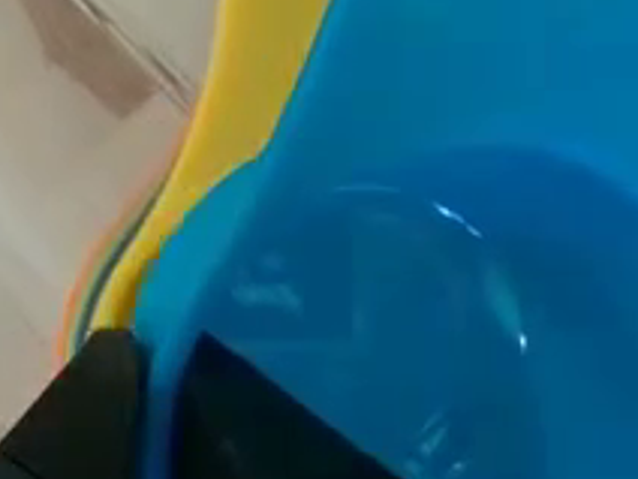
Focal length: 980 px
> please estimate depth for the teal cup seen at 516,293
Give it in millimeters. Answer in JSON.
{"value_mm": 127}
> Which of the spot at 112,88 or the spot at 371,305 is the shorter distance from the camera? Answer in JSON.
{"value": "spot at 371,305"}
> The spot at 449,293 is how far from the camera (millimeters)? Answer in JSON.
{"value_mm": 126}
